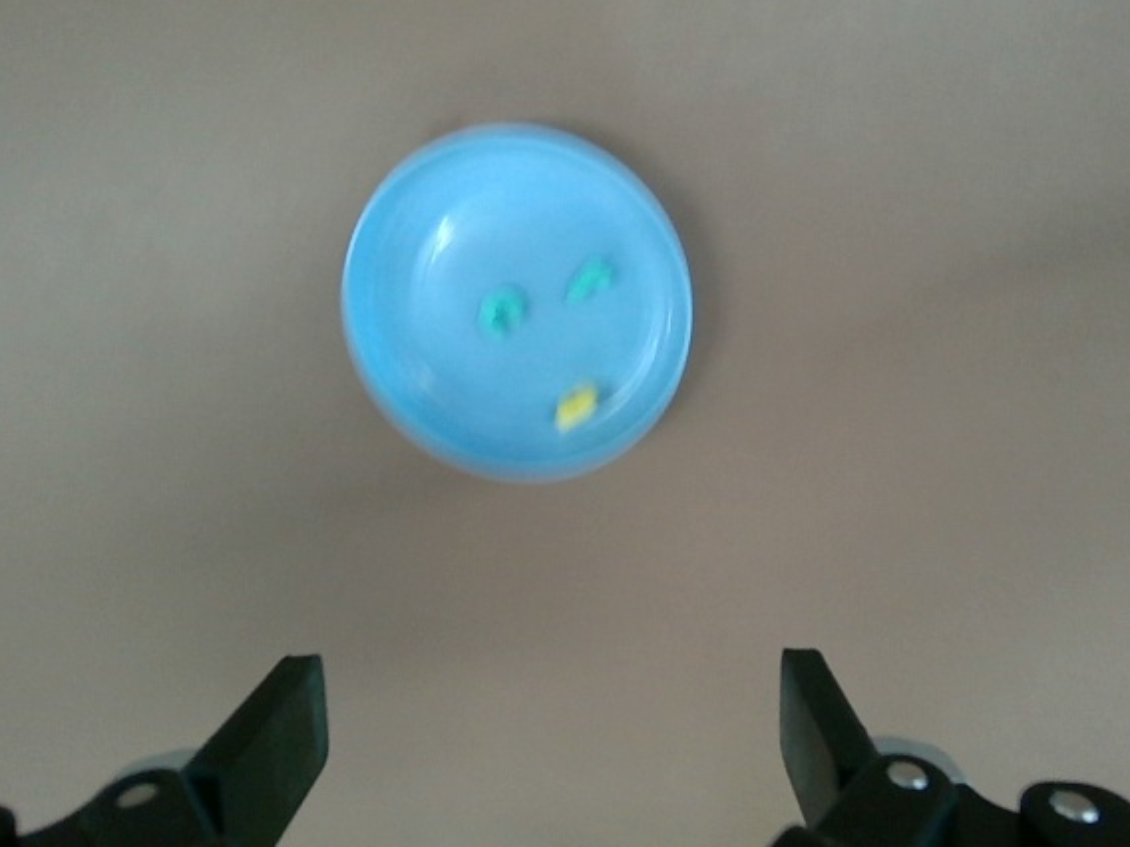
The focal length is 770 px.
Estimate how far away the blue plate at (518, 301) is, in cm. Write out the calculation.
Real size ≈ 20.6 cm
Edges: (517, 126), (517, 480)
Size in the image = 480 - 126 = 354 px
Distance from the camera = focal length × real size / size in the image = 770 × 20.6 / 354 = 44.8 cm
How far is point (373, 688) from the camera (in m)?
0.562
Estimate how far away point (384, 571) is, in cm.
52.5
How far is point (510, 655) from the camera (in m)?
0.541
